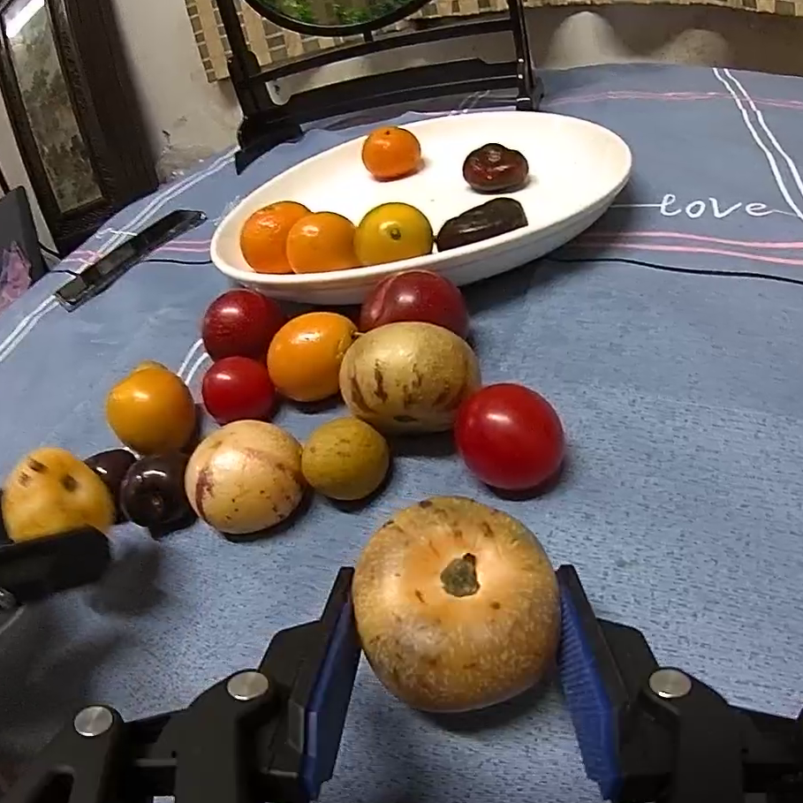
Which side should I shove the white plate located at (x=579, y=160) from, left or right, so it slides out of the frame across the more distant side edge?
right
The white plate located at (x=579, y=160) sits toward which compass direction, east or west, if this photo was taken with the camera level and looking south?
west
